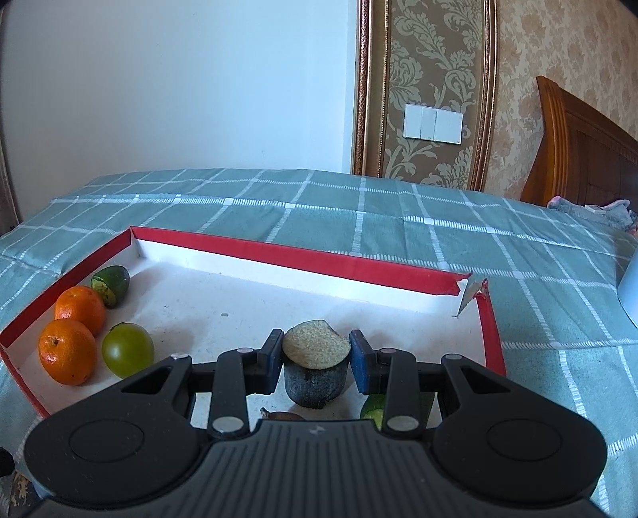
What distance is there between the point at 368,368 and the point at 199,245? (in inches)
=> 7.7 in.
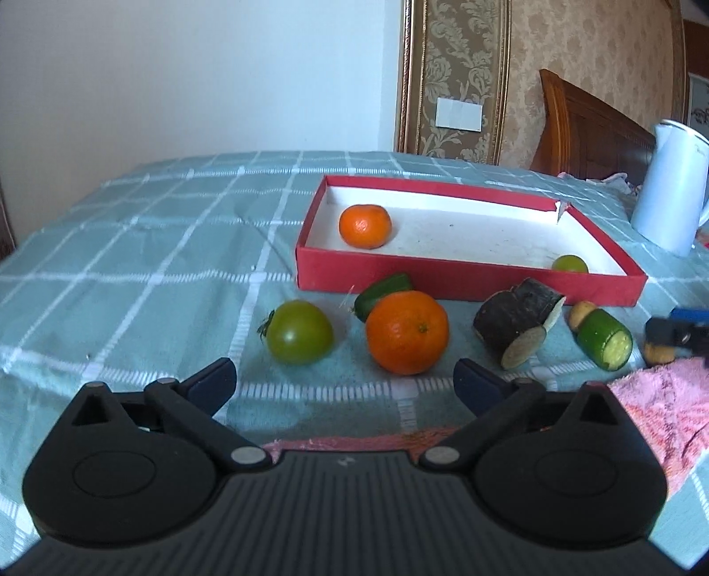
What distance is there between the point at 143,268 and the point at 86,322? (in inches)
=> 3.0 in.
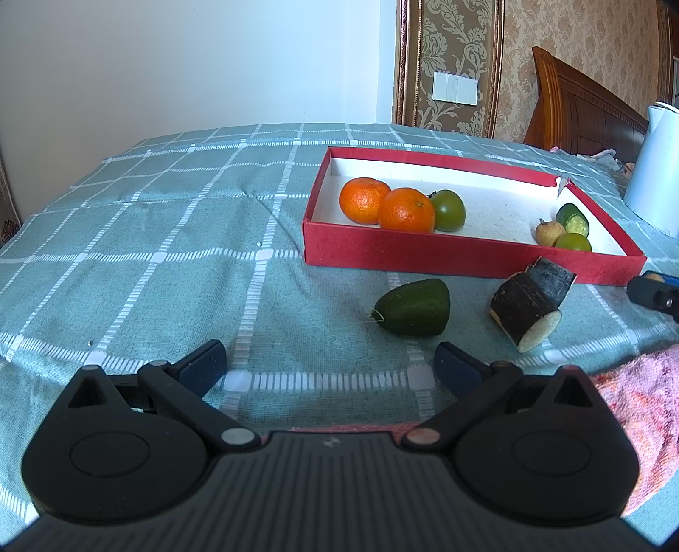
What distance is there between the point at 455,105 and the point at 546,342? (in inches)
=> 35.2 in.
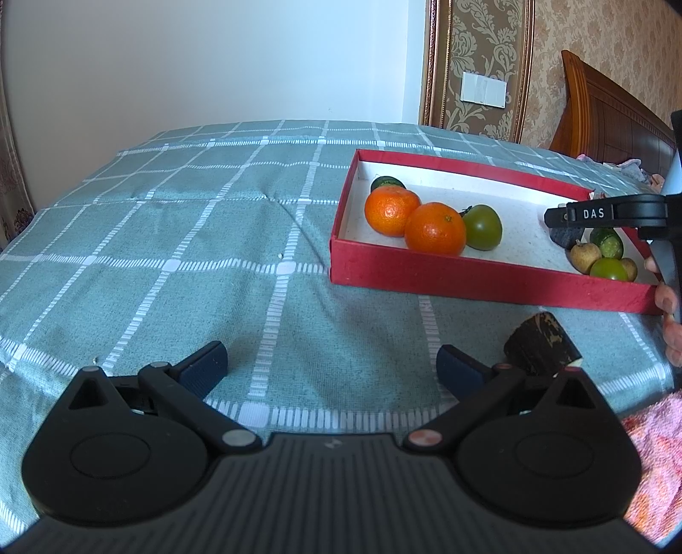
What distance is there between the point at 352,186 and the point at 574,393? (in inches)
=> 9.6 in.
